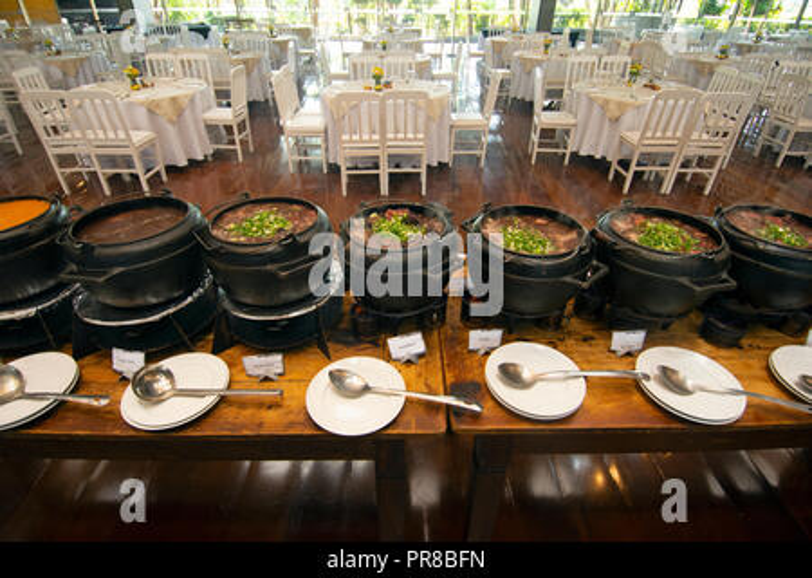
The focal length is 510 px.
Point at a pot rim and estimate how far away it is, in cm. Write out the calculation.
Pixel: (116, 212)
Opposite edges: (67, 233), (192, 208)
Apparent size = sqrt((192 - 67)^2 + (233 - 208)^2) = 127 px
Physical size: about 31.8 cm
Distance = focal length * physical size / apparent size = 510 * 31.8 / 127 = 127.7 cm
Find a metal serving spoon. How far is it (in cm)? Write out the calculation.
Pixel: (363, 387)
Opposite edges: (331, 380), (480, 407)
Apparent size = sqrt((480 - 331)^2 + (407 - 380)^2) = 151 px
Physical size: about 33.4 cm
Distance = focal length * physical size / apparent size = 510 * 33.4 / 151 = 112.8 cm
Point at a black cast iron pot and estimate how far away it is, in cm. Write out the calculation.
Pixel: (138, 257)
Opposite edges: (62, 275), (199, 248)
Apparent size = sqrt((199 - 62)^2 + (275 - 248)^2) = 140 px
Physical size: about 31.0 cm
Distance = focal length * physical size / apparent size = 510 * 31.0 / 140 = 112.9 cm
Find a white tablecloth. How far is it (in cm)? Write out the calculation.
Pixel: (168, 132)
Opposite edges: (80, 87), (212, 149)
Apparent size = sqrt((212 - 80)^2 + (149 - 87)^2) = 146 px
Physical size: about 111.1 cm
Distance = focal length * physical size / apparent size = 510 * 111.1 / 146 = 388.1 cm
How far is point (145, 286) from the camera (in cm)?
114.7
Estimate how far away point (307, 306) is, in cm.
119.1
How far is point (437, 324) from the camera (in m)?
1.355
